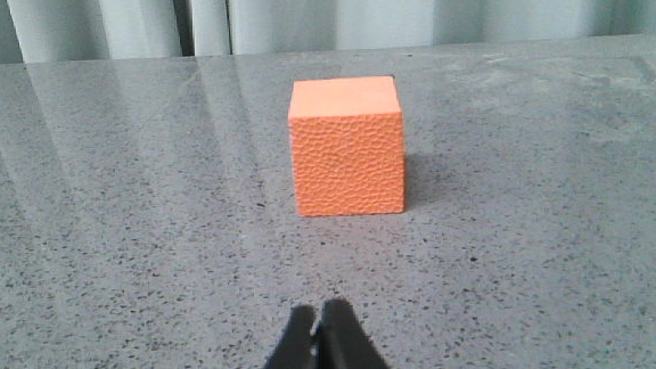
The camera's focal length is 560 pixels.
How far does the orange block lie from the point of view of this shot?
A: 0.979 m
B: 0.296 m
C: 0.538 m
B
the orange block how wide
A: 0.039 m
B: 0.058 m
B
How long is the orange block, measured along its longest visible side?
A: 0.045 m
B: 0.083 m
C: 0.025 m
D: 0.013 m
B
